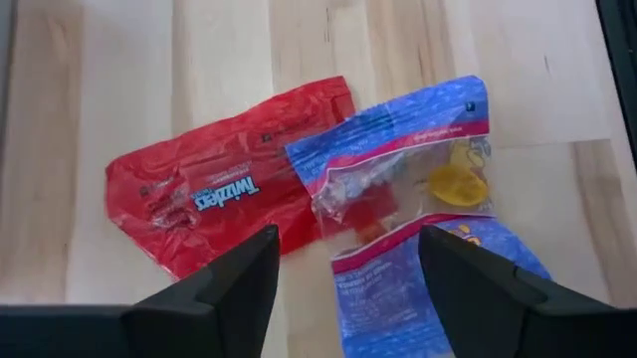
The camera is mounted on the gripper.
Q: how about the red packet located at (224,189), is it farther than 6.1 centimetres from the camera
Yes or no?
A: Yes
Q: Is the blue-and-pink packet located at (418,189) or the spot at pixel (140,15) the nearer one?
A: The blue-and-pink packet located at (418,189)
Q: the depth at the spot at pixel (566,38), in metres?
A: 0.135 metres
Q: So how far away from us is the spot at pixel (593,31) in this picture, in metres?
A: 0.135 metres
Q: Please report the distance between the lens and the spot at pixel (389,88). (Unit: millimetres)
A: 137 millimetres
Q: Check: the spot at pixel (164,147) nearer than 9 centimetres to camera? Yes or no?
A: No
